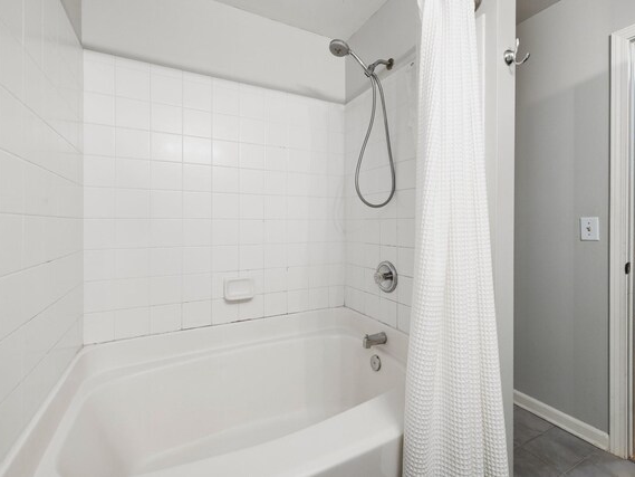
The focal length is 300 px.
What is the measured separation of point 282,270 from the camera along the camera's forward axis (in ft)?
5.33

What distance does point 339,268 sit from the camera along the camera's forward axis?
5.84 feet

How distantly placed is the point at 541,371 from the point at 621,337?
452mm

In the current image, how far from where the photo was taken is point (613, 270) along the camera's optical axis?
53.2 inches

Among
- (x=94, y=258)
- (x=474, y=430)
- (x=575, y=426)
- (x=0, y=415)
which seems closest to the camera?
(x=0, y=415)

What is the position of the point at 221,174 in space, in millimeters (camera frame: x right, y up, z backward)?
(-465, 310, -1468)

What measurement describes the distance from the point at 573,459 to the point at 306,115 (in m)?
2.12

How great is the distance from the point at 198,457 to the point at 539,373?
1812 mm

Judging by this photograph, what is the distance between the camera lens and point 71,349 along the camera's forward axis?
3.65 ft

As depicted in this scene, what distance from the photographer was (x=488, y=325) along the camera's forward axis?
0.80 m

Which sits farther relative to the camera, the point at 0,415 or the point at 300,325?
the point at 300,325

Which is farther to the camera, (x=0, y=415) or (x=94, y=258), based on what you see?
(x=94, y=258)

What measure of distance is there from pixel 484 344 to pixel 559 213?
121 centimetres

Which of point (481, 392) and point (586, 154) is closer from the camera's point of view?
point (481, 392)

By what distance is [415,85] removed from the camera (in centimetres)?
126

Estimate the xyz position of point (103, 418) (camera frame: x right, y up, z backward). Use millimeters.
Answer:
(-783, -659, -1114)

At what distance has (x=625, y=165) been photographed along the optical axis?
1.32 meters

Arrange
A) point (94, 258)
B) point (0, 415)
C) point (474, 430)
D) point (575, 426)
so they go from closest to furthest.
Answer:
point (0, 415) < point (474, 430) < point (94, 258) < point (575, 426)

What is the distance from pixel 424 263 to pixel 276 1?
4.80ft

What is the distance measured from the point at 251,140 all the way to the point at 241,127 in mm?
74

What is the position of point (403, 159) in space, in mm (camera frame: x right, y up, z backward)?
(395, 362, -1354)

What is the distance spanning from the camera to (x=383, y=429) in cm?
83

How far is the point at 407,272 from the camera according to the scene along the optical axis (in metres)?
1.32
